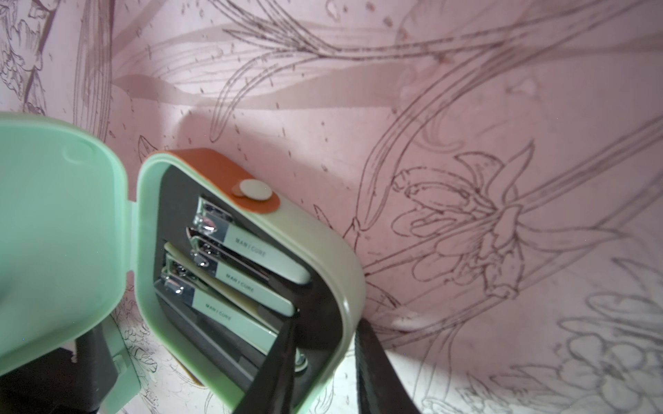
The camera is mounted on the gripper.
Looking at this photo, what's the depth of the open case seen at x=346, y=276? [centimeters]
8.0 centimeters

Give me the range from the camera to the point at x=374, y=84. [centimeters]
7.1 centimeters

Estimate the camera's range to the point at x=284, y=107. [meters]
0.086 meters

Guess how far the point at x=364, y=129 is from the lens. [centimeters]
7.5 centimeters

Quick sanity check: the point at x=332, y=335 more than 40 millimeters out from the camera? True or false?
True

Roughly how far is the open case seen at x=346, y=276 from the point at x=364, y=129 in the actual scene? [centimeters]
4.6 centimeters

